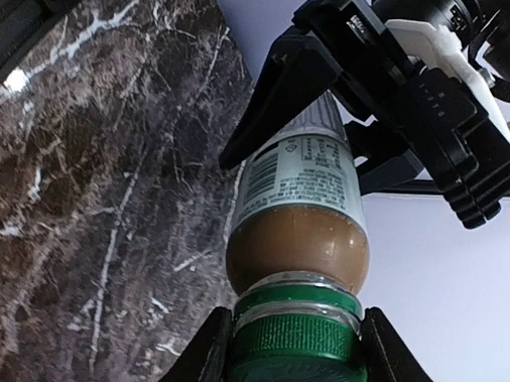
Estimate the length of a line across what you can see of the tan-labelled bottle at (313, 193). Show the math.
Physical size ≈ 4.4 cm
Edge pixels: (239, 194), (359, 193)
Apparent size = √((359 - 239)² + (194 - 193)²) = 120 px
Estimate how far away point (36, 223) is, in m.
0.24
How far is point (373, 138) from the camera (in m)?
0.17
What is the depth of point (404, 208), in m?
0.85
